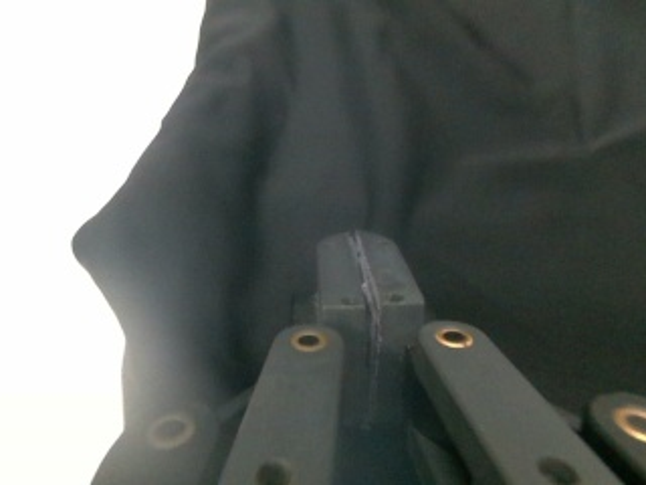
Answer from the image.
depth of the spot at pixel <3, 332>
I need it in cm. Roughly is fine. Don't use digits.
Thirteen centimetres
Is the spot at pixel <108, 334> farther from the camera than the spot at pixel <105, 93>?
No
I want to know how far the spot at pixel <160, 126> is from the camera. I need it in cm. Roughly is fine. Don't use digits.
Sixteen centimetres
